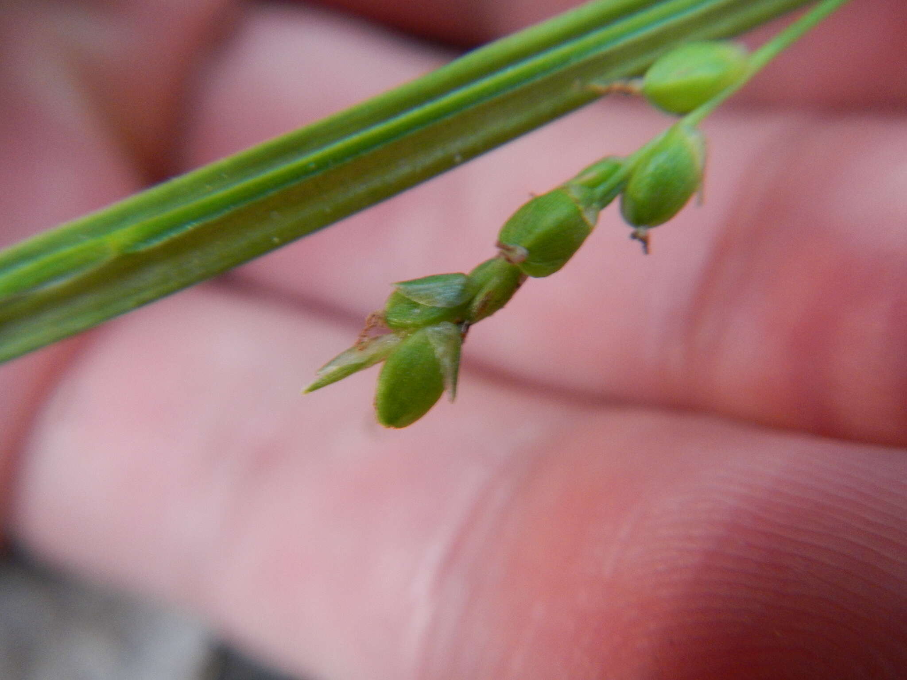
In real life, the cluster of green seeds at (556, 229) is about 0.7 in long.
